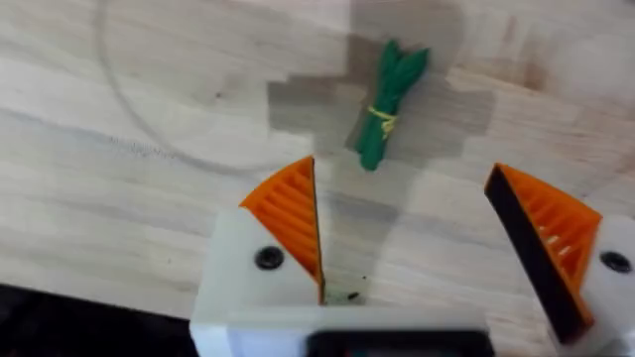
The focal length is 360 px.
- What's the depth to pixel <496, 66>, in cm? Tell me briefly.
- Pixel <496, 66> has a depth from the camera of 25.9 centimeters.
